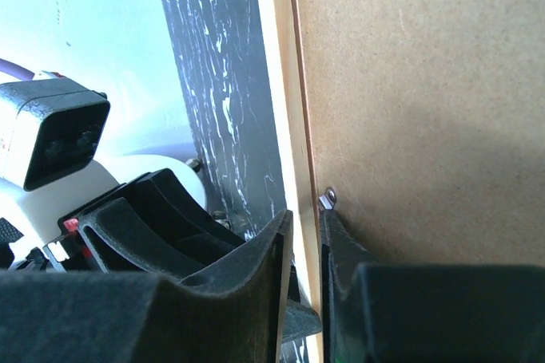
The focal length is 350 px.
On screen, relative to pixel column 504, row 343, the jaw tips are higher.
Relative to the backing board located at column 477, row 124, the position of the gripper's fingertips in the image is lower.
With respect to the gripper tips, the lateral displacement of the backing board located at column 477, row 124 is 4.0 cm to the right.
